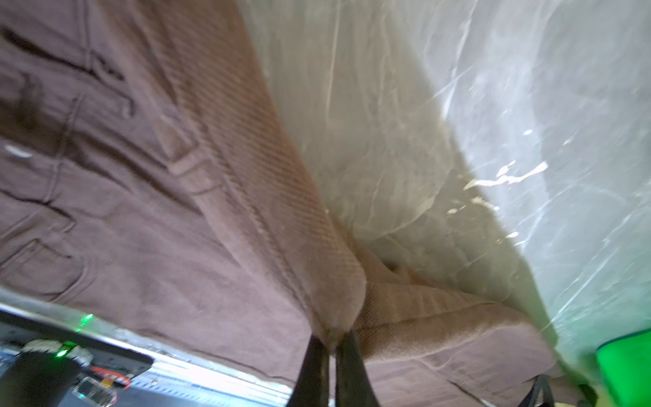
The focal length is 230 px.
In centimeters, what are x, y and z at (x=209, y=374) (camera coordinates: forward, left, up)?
(35.0, 18.2, -25.5)

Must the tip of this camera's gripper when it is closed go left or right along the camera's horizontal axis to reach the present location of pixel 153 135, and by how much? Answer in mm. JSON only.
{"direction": "left", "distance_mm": 113}

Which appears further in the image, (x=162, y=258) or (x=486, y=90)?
(x=162, y=258)

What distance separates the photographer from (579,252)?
209mm

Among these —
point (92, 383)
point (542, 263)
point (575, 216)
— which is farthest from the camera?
point (92, 383)

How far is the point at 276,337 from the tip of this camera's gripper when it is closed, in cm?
23.3

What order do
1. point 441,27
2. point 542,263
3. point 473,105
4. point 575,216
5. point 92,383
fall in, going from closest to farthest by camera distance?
point 441,27 → point 473,105 → point 575,216 → point 542,263 → point 92,383

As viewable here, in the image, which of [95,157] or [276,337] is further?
[276,337]

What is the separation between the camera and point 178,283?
0.229 m

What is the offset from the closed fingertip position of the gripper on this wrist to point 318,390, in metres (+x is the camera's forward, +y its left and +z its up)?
(-0.036, 0.002, 0.003)

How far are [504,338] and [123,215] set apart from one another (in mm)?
469

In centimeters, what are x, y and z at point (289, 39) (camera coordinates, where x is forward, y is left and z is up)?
(12.2, 2.0, 8.0)

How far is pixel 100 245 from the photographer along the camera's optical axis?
198 mm

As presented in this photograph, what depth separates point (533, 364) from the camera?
0.381m

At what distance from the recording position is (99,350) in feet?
0.960

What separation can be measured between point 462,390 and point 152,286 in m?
0.583

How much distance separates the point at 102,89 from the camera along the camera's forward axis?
132 mm

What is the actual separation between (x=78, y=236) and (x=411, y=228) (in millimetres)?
282

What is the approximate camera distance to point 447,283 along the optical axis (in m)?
0.237

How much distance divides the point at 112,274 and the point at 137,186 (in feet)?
0.379

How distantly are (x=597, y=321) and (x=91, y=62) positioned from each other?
22.46 inches

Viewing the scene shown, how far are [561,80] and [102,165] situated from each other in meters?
0.298

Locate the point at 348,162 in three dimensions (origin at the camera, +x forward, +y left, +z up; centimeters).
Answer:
(16.2, -1.5, 2.3)

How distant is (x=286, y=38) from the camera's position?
122 millimetres

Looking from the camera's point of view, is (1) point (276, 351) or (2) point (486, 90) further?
(1) point (276, 351)

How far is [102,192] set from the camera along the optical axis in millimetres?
169

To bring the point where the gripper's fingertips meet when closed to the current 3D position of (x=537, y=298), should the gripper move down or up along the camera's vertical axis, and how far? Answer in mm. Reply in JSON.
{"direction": "down", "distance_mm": 55}
